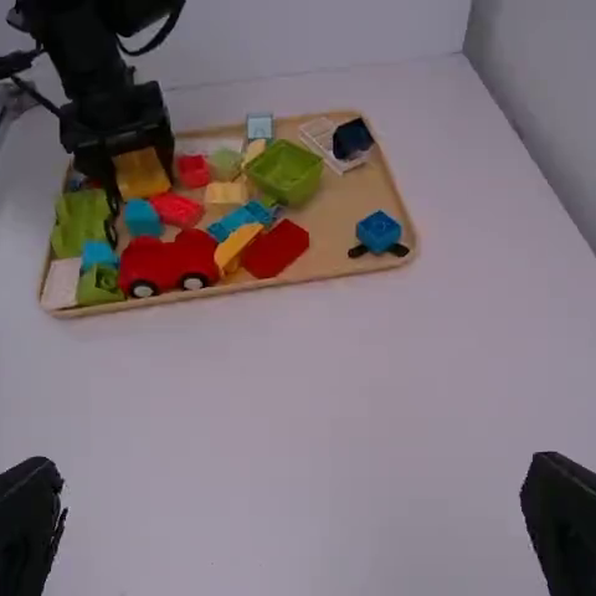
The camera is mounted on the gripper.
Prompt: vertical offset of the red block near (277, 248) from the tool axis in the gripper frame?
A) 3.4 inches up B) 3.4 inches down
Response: B)

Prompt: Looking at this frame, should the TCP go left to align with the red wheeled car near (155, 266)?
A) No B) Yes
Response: B)

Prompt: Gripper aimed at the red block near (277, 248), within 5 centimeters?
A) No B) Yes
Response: A)

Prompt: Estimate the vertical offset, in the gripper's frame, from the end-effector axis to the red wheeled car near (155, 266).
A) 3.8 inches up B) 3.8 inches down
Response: B)

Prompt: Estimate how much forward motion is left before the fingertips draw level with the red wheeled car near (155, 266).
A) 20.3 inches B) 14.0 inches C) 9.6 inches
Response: B)

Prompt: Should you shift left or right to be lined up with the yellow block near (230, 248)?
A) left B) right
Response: A)

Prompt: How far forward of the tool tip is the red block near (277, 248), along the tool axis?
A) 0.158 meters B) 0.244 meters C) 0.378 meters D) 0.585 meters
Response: C)

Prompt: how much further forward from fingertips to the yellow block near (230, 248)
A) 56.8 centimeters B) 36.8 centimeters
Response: B)

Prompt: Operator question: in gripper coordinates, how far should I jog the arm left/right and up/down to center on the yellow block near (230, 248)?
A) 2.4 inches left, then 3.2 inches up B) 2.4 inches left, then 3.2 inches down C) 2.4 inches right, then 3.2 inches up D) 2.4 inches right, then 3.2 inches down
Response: B)

